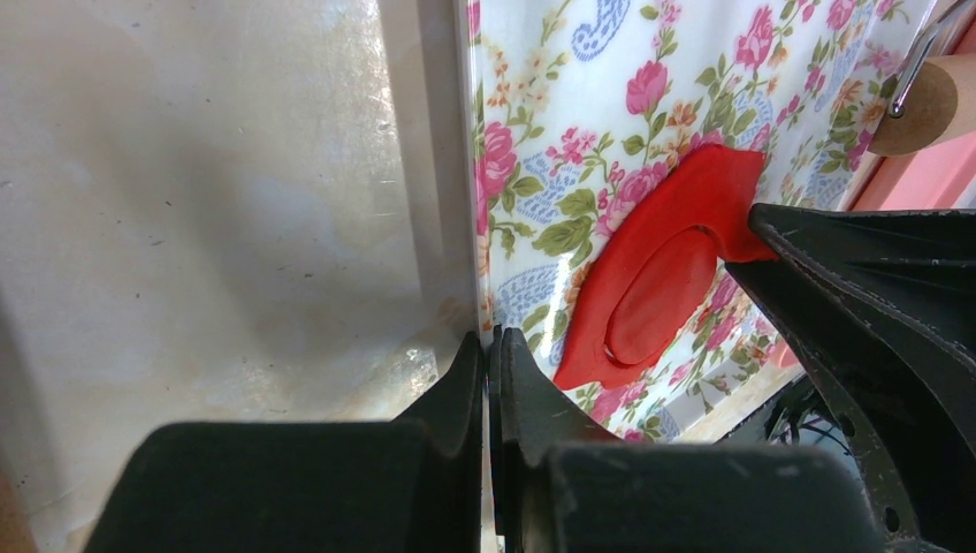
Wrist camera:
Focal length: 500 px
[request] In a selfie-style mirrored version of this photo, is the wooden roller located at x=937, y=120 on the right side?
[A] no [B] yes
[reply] A
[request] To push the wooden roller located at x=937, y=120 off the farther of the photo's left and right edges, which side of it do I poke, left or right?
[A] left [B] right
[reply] B
